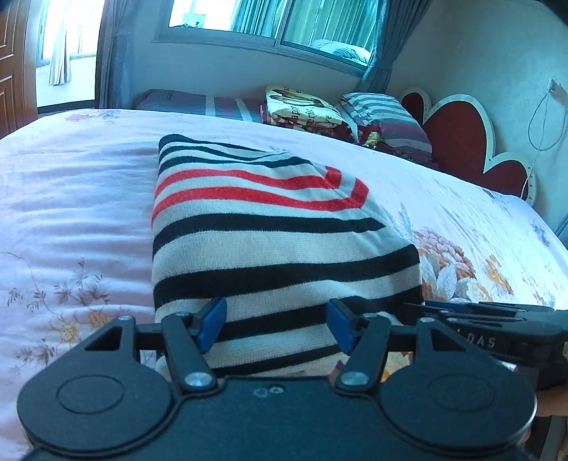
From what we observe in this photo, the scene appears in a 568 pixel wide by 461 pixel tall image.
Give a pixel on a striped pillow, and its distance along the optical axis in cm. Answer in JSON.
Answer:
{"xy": [383, 113], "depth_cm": 145.0}

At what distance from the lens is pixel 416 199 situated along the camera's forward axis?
473 millimetres

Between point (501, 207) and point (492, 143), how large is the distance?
2.739 ft

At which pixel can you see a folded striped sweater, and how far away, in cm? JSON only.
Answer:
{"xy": [269, 227], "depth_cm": 19.8}

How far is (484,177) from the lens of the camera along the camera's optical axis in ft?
4.07

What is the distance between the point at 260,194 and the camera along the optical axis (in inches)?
8.95

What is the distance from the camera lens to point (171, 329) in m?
0.09

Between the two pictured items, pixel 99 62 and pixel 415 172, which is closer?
pixel 415 172

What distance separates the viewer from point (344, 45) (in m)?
1.91

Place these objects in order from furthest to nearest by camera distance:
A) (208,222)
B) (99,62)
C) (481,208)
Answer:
(99,62), (481,208), (208,222)

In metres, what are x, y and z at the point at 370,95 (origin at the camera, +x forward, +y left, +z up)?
(1.618, -0.674, 1.046)

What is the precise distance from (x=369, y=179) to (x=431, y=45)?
2159mm

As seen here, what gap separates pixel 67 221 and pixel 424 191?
64.0cm

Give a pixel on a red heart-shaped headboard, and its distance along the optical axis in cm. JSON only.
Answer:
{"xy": [468, 138], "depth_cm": 133.1}

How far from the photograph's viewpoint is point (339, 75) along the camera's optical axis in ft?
5.68

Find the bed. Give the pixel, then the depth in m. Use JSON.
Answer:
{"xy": [71, 198], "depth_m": 0.241}

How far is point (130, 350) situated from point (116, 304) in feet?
0.41

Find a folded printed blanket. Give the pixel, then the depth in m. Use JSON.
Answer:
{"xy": [305, 110], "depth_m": 1.288}

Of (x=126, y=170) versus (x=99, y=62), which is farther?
(x=99, y=62)

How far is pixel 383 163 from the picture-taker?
59.0 cm

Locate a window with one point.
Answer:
(269, 21)

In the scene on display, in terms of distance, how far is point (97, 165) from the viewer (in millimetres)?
299

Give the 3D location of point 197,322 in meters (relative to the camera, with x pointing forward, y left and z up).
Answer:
(0.105, 0.034, -0.035)
